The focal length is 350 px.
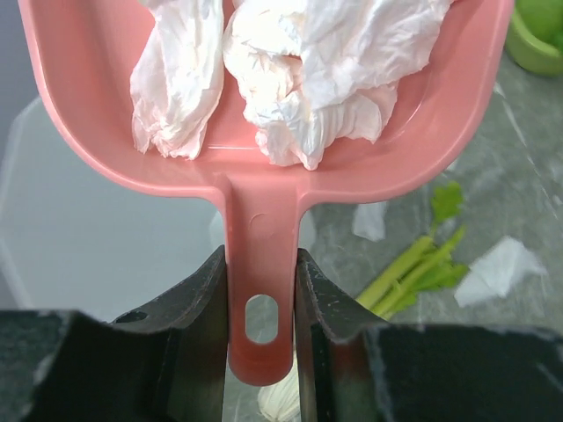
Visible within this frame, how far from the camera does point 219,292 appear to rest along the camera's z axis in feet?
0.332

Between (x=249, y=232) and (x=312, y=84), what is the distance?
0.180ft

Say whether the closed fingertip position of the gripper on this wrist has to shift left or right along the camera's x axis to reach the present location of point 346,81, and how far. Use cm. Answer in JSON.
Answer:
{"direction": "right", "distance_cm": 2.7}

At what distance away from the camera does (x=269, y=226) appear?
122 millimetres

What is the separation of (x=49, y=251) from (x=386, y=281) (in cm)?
34.5

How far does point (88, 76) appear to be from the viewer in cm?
12.4

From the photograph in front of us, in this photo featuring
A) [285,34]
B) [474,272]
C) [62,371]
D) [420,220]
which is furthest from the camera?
[420,220]

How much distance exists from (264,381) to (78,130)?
0.115 metres

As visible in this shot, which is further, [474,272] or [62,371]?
[474,272]

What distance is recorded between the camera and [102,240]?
12.61 inches

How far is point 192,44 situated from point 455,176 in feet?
1.352

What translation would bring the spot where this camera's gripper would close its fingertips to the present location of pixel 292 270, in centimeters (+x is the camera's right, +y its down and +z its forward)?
(1.0, 0.3, -2.4)

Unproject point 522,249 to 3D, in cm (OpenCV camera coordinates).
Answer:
(28.0, 4.2, 39.4)

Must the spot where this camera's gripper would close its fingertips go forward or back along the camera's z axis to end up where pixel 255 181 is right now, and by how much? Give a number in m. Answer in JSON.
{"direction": "back", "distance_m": 0.029}

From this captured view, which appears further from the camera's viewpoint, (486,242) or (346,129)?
(486,242)

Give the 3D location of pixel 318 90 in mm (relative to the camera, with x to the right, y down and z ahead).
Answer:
(13, -41, 114)

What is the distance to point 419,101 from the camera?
127 millimetres

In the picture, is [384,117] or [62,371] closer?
[62,371]

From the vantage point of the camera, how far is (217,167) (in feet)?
0.422

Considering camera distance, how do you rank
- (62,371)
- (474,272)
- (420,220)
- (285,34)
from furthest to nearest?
1. (420,220)
2. (474,272)
3. (285,34)
4. (62,371)

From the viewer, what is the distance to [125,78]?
13.4 cm

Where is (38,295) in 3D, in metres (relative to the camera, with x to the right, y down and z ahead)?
(-0.174, 0.059, 0.245)

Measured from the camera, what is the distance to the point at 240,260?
0.414ft

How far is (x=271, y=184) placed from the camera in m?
0.120

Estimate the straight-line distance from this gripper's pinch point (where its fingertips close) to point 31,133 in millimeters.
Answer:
238

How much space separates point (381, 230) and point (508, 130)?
20.6 cm
